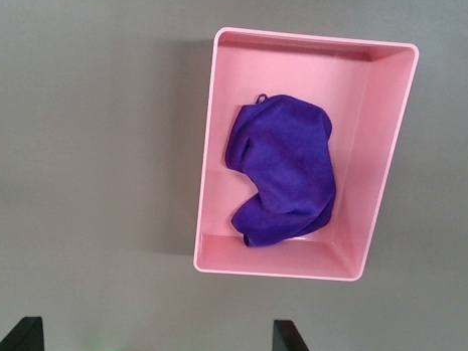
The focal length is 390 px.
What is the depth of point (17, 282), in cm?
67.5
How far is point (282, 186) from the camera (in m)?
0.58
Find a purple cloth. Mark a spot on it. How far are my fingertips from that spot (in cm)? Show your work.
Where the fingertips would meet: at (162, 327), depth ~ 16.4 cm
Purple cloth: at (285, 170), depth ~ 57.4 cm
Forward = object depth - fingertip depth = 57.4 - 16.4 = 41.0 cm
Right of the fingertips ~ 15.5 cm
Down from the fingertips ~ -8.2 cm
Straight-line distance = sqrt(forward**2 + right**2 + down**2) = sqrt(41.0**2 + 15.5**2 + (-8.2)**2) = 44.6 cm
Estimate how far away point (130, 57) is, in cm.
55.1
